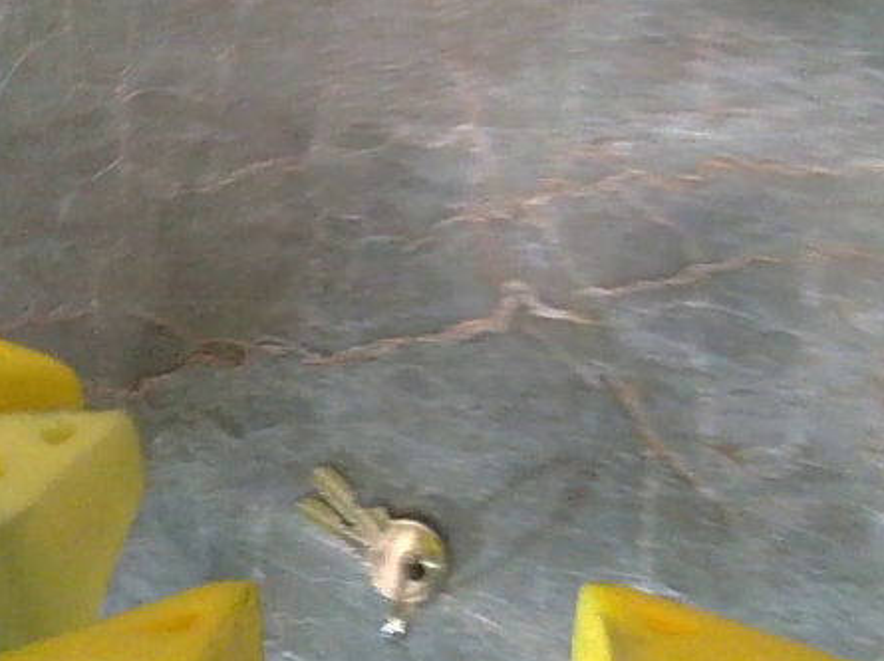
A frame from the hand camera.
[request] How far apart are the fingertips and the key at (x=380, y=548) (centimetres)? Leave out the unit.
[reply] 5.2
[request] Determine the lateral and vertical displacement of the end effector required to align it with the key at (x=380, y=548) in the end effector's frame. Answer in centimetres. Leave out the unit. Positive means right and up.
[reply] (-0.7, -2.8)
